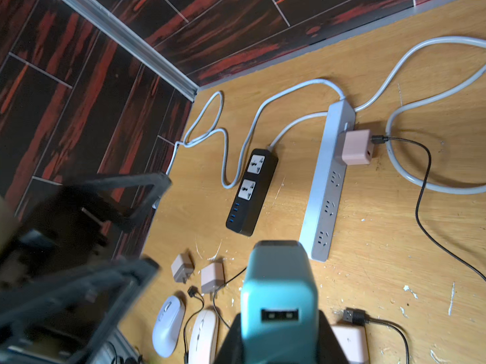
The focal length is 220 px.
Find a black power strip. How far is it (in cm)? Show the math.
Location: (262, 163)
Endpoints: (237, 232), (266, 149)
Size in pixels = sqrt((266 - 237)^2 + (232 - 149)^2) = 88 px
Real size: about 15.6 cm
Depth = focal length * real size / size in pixels = 220 * 15.6 / 88 = 39.0 cm
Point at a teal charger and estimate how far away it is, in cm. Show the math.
Location: (280, 312)
Endpoints: (240, 319), (318, 317)
Size in pixels = sqrt((318 - 240)^2 + (319 - 317)^2) = 78 px
Real size: about 2.6 cm
Depth = focal length * real size / size in pixels = 220 * 2.6 / 78 = 7.3 cm
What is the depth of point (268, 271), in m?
0.08
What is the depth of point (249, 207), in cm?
41.3
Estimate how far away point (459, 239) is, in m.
0.25
